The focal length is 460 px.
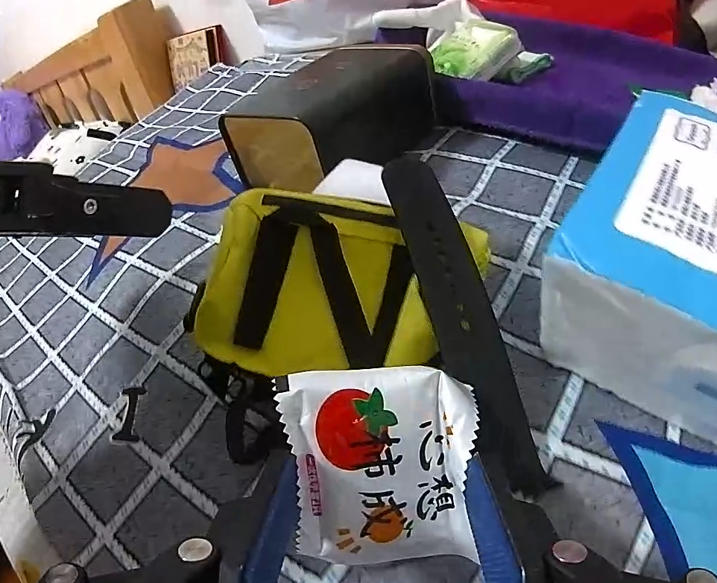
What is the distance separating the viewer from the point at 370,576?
0.409 ft

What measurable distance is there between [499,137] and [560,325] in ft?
0.591

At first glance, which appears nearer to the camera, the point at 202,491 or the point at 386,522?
the point at 386,522

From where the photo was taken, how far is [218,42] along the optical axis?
80.5 centimetres

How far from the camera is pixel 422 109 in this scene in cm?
28.4

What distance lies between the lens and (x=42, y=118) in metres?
1.400

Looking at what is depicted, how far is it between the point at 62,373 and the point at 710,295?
29.8 cm

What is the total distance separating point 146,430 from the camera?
7.13 inches

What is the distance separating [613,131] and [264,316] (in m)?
0.220

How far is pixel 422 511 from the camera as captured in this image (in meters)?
0.118

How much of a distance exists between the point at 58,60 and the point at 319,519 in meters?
1.500

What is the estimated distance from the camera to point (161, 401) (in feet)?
0.626

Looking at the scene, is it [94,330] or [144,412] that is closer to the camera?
[144,412]

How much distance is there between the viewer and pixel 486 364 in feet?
0.433

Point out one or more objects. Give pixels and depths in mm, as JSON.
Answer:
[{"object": "yellow pouch", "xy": [329, 286], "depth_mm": 168}, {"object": "checked cloth", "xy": [560, 435], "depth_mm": 141}, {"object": "black strap", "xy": [448, 286], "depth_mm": 142}, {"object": "blue tissue pack", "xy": [679, 286], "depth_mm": 110}, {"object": "white snack packet", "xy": [381, 458], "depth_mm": 119}]

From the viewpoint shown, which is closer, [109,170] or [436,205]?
[436,205]

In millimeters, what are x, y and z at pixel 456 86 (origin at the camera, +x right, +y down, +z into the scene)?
(63, -138, 280)

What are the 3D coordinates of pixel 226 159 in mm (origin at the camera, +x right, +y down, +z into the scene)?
(-104, -106, 342)
